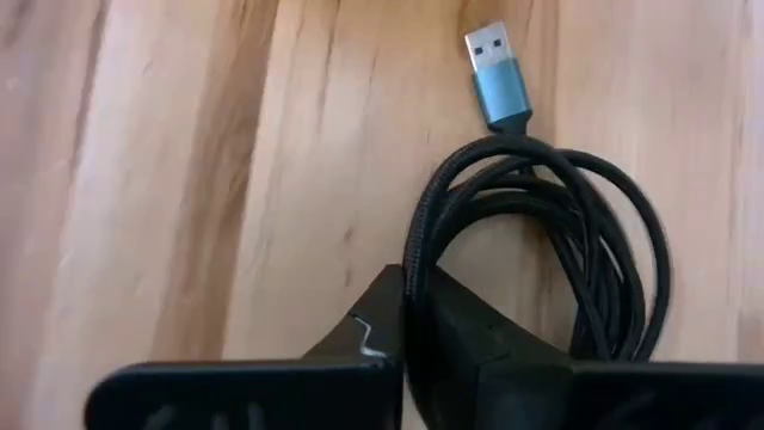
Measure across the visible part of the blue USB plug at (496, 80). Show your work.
Real size ≈ 1.5 cm
Edge pixels: (476, 87), (521, 74)
Size in the image = √((521 - 476)² + (87 - 74)²) = 47 px
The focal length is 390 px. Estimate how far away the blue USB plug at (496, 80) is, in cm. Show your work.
Depth = focal length × real size / size in the image = 390 × 1.5 / 47 = 12.4 cm
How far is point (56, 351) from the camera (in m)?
0.099
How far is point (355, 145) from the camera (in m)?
0.121
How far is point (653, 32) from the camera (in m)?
0.152
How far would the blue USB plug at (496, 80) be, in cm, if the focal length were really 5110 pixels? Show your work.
Depth = focal length × real size / size in the image = 5110 × 1.5 / 47 = 163.1 cm
